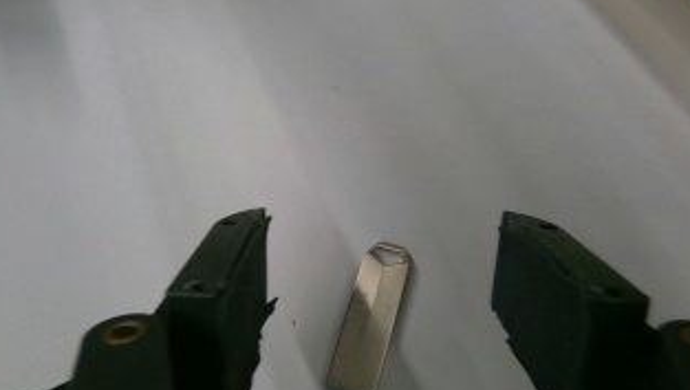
Query: In this image, is the point at (461, 380) over 200 mm away from the camera? Return a boolean.
Result: false
Query: What's the depth of the point at (270, 142) in this frame, in mm?
Result: about 147 mm
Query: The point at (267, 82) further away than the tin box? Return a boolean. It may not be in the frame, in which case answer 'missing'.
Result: missing
